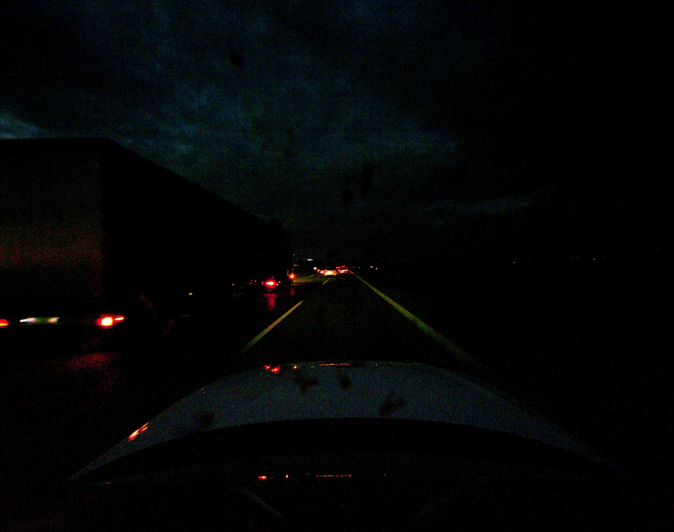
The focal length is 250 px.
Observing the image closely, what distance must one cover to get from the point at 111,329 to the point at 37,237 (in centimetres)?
197

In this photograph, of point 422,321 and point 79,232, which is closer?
point 79,232

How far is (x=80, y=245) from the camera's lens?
419cm

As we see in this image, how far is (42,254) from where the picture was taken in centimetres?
364

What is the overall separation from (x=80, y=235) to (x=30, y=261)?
2.64ft

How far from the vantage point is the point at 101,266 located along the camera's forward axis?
4.54 metres

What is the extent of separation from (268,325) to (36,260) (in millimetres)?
4110

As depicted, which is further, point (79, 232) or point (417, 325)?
point (417, 325)

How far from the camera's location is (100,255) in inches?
177

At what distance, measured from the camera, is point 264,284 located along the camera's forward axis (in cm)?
1396

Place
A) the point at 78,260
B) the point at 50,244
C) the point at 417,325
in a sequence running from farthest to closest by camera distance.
the point at 417,325 > the point at 78,260 > the point at 50,244

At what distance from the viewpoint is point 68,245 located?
3.99m

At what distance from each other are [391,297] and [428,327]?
5.85 meters

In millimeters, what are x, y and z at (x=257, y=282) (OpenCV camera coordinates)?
(-4654, 963, 13935)

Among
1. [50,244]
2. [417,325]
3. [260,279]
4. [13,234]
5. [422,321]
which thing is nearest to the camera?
[13,234]

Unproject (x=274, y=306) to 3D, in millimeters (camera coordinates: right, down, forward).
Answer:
(-2596, 1593, 9772)

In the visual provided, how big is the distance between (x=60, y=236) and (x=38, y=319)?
1235mm

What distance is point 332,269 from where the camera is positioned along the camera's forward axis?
3505cm

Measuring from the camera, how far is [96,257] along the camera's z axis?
4465 mm

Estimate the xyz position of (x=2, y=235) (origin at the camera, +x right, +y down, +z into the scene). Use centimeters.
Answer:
(-436, -37, 324)

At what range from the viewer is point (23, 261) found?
3428mm

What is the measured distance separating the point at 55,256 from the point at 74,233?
480 mm
